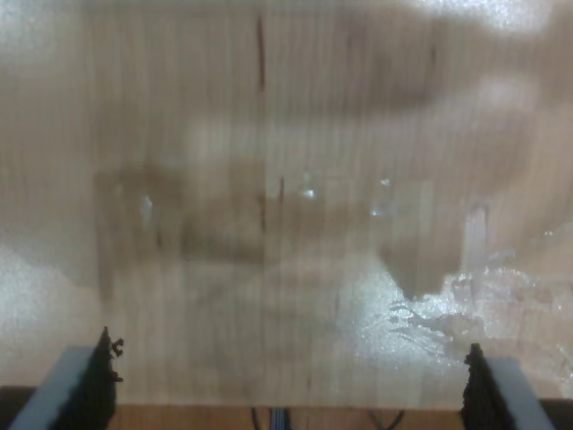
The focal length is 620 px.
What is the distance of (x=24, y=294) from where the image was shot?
0.563 ft

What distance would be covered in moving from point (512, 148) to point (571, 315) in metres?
0.051

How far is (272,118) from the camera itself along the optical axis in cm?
15.7

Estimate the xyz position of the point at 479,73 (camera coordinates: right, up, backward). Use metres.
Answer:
(0.048, 0.035, -0.153)

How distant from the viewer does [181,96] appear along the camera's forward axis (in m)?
0.156

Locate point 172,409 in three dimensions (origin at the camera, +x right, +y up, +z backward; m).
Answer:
(-0.035, -0.060, -0.195)

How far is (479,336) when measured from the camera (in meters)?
0.174

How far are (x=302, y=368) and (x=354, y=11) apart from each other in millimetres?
97

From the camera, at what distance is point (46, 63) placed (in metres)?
0.154

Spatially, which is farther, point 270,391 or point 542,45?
point 270,391

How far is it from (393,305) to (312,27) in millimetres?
77

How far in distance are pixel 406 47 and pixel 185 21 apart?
5.4 cm

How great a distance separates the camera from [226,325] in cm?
17.4

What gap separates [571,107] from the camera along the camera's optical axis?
15.5 centimetres

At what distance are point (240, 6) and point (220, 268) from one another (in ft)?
0.223

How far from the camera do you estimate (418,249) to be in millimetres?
167

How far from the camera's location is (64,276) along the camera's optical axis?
170 millimetres

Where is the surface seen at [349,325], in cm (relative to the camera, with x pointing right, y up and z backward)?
(1.8, -3.1, -17.3)

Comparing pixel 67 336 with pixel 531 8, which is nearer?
pixel 531 8

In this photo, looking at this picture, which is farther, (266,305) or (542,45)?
(266,305)

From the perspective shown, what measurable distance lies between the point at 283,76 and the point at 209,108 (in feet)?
0.067
